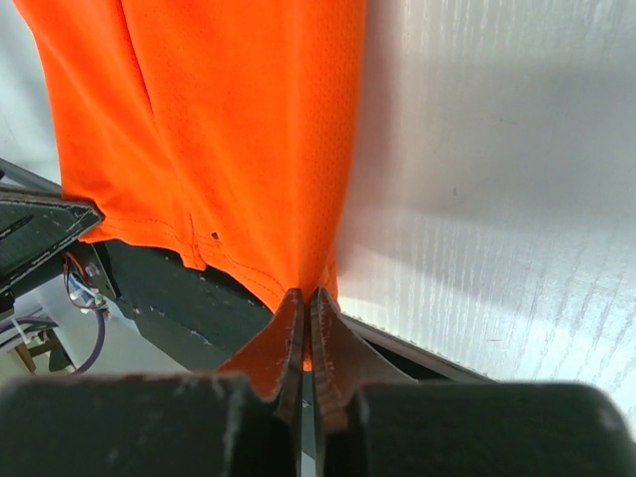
What's the depth of the orange cloth @ (228, 129) in this frame, in centimeters? Round it. Just the number.
17
In this picture, how far from the camera is the point at (492, 205), in centimeters? Round it. Just the number.
13
i need the depth for the point at (151, 202)
Measure in centimeters. Round it. Just the number.
24
which of the point at (514, 265) and the point at (634, 224) does the camera see from farther away
point at (514, 265)
The point at (79, 136) to the orange cloth @ (228, 129), how far, in centimeters? Round it. Just the number.
13
Any idea how far the point at (368, 341) is from the point at (151, 202), in centimeters? Round it. Just the number.
14
